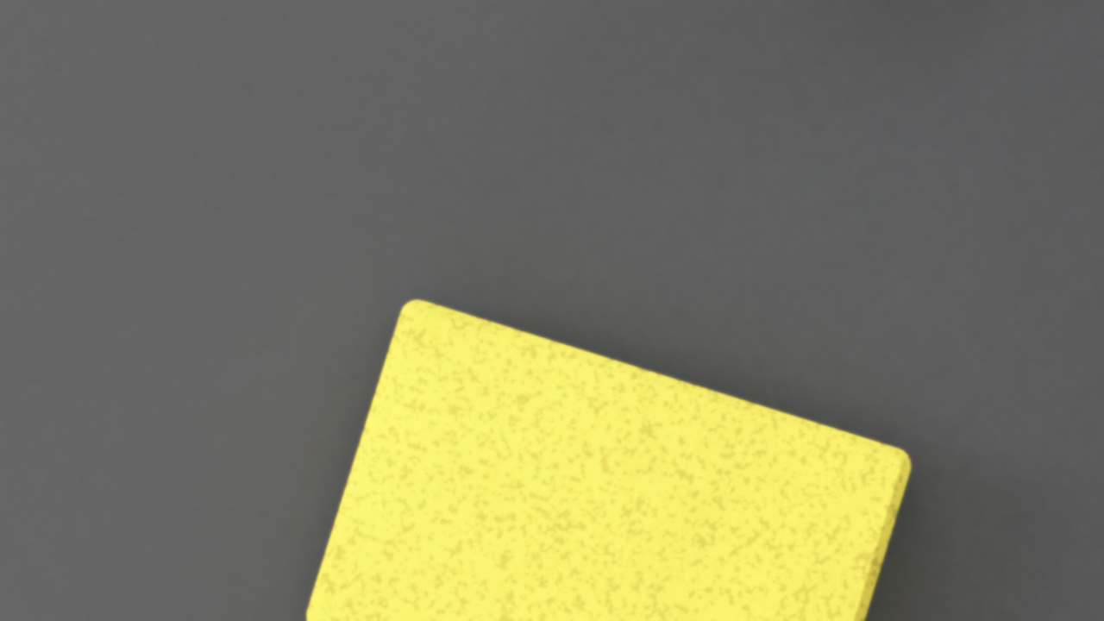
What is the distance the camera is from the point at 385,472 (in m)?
0.81

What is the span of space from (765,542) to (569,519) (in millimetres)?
36

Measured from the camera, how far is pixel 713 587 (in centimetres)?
81.3

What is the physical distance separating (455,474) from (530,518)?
16 mm

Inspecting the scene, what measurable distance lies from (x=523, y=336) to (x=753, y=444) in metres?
0.05

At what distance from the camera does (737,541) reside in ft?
2.67

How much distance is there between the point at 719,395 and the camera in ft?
2.68

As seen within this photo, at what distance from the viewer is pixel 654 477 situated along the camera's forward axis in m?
0.81

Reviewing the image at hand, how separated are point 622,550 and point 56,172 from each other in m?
0.13

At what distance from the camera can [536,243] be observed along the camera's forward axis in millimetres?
843

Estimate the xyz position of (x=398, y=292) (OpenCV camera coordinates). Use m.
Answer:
(-0.029, -0.003, 0.842)

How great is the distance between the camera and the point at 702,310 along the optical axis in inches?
33.15

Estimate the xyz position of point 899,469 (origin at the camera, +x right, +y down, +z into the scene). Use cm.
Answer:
(6.3, 2.9, 81.4)

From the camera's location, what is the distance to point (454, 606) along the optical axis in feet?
2.67

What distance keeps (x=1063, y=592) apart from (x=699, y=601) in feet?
0.24

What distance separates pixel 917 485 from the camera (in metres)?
0.84

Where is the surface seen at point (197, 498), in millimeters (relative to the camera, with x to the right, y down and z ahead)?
(-67, 35, 840)

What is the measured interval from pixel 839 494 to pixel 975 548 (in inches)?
1.55
